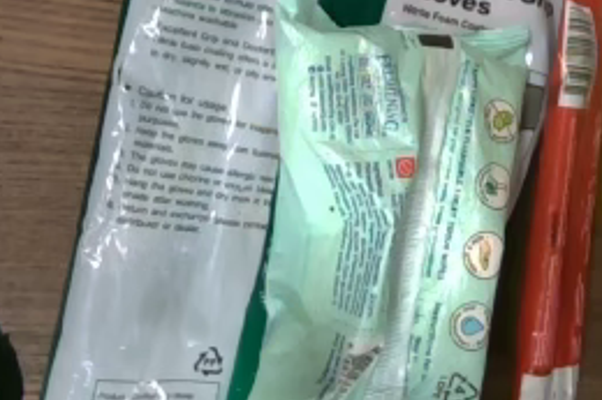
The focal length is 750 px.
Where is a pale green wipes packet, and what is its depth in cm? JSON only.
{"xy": [401, 98], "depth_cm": 19.4}
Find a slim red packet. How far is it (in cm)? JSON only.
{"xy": [556, 269], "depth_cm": 23.2}
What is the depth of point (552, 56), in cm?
23.1
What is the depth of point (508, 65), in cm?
22.0
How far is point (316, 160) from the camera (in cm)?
19.3
